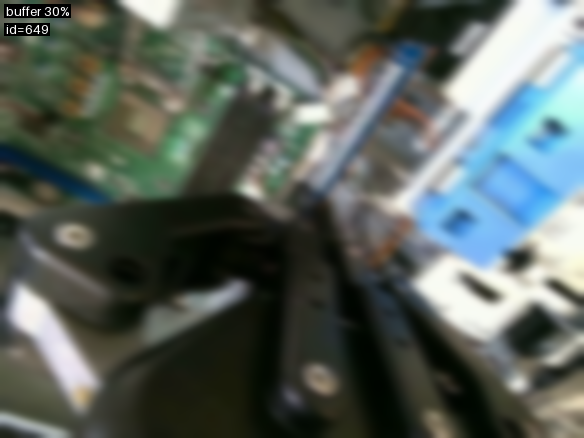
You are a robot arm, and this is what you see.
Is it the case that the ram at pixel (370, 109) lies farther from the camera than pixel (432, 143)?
no

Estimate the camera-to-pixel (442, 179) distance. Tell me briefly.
It's 14.6 centimetres away.

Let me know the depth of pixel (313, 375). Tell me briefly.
Depth: 6.3 centimetres.

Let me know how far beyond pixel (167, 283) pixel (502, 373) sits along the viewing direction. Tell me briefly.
by 12.6 centimetres

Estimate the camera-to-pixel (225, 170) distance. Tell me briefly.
Somewhere near 29.3 centimetres.

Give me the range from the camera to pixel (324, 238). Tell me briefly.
Approximately 13.2 centimetres.

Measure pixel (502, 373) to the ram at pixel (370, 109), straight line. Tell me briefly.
About 18.4 centimetres.

